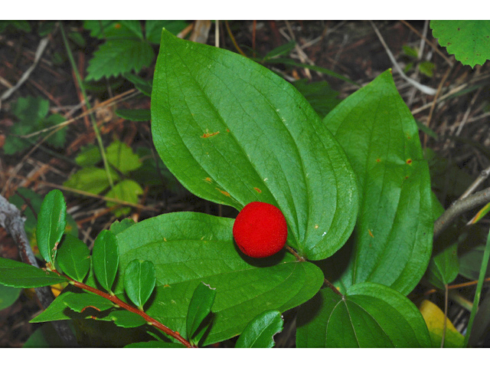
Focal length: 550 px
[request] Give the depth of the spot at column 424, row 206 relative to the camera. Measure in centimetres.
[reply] 10.4 cm
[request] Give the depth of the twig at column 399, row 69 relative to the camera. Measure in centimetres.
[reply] 14.7 cm
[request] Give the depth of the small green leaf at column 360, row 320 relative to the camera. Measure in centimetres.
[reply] 9.8 cm
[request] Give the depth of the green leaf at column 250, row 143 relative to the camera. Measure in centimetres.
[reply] 9.7 cm
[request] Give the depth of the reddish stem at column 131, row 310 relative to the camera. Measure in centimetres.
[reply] 8.8 cm
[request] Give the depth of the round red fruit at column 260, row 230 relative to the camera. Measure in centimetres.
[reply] 8.5 cm
